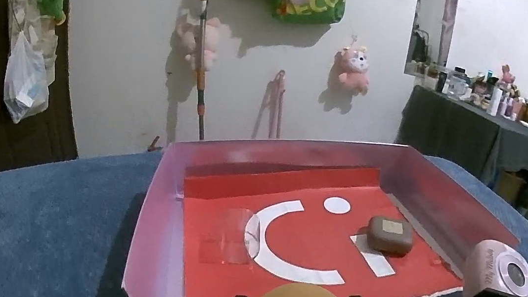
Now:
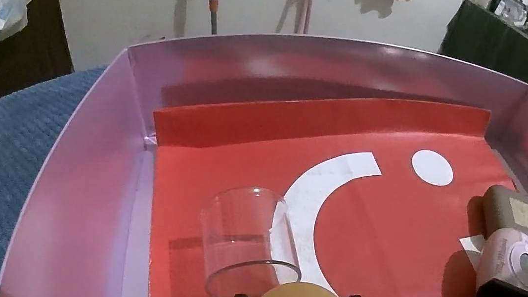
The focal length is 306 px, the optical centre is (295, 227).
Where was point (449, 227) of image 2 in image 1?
[344, 231]
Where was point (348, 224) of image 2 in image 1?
[283, 231]
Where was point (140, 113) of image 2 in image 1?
[175, 180]
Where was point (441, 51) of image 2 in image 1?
[393, 136]
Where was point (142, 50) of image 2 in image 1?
[179, 146]
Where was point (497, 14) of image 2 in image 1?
[443, 92]
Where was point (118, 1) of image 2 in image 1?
[119, 99]
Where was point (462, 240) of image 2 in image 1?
[352, 237]
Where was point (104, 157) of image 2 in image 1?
[165, 193]
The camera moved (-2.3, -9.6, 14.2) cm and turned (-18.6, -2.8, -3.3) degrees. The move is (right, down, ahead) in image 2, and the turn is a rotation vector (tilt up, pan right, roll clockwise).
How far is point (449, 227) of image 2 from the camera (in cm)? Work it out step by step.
Match in image 1: (344, 231)
Lens distortion: too large to triangulate
Depth by eye: about 16.8 cm
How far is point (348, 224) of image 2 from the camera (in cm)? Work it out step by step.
Match in image 1: (283, 231)
Lens distortion: small
Without the rotation = (283, 231) rotated by (18.6, 2.8, 3.3) degrees = (301, 128)
Shift in y = 128 - 224 = -96 px
Pixels from centre = 128 - 227 = -99 px
Depth = (focal length * move down - pixels from centre * move ahead) / shift = (306 * (-9.6) - (-99) * 14.2) / (-96) = (-2937.6 - (-1405.8)) / (-96) = -1531.8 / (-96) = 16.0 cm
